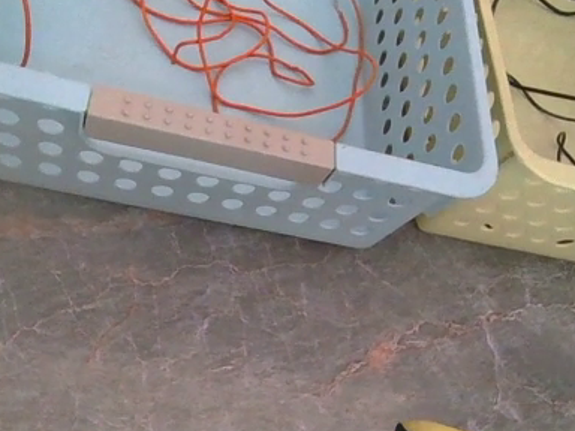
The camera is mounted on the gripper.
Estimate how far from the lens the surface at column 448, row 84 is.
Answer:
9.9 inches.
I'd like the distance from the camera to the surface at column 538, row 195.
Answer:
10.0 inches.
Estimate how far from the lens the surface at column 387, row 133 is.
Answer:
11.5 inches.
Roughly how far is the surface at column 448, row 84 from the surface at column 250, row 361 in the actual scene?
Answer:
5.6 inches.
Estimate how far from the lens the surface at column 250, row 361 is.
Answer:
9.5 inches.
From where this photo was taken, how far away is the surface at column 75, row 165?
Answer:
8.4 inches.
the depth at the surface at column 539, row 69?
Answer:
15.5 inches.
